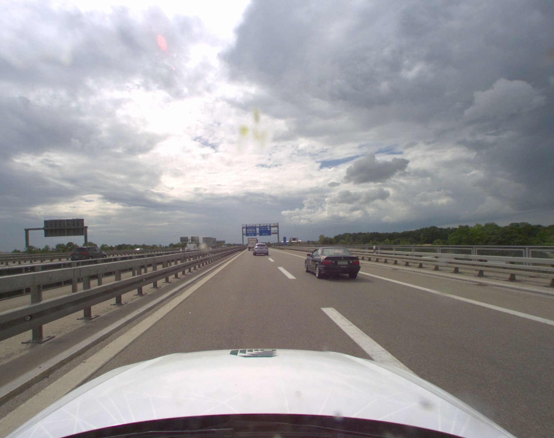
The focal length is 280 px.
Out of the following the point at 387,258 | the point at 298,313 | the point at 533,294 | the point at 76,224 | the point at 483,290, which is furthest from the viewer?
the point at 76,224

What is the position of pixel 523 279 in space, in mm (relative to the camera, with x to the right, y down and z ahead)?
(8253, 2066, 10381)

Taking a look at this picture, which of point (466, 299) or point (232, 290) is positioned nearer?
point (466, 299)

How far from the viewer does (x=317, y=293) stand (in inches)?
334

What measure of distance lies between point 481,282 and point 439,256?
543 centimetres

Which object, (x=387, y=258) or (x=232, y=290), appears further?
(x=387, y=258)

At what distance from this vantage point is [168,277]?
10.5 m

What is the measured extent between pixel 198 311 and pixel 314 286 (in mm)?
4684

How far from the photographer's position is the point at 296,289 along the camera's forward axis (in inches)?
359

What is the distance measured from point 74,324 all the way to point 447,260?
1415 centimetres

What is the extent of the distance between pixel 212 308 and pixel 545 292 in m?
9.14

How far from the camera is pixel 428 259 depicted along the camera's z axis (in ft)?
48.4

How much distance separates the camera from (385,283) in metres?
10.4

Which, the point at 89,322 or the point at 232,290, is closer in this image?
the point at 89,322

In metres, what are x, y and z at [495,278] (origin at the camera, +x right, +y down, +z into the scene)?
(7.75, 2.14, 10.90)

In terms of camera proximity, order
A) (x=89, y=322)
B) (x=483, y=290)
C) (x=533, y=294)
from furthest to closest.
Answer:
(x=483, y=290) → (x=533, y=294) → (x=89, y=322)

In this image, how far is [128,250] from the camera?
4564cm

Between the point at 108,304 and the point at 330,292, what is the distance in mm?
6035

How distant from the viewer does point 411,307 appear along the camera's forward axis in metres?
6.63

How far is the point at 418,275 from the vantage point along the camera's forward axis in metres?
12.7

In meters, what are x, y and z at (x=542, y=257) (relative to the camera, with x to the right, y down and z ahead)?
(8.04, 1.20, 9.52)

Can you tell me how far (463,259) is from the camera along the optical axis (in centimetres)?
1239

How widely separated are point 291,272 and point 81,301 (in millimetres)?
10820
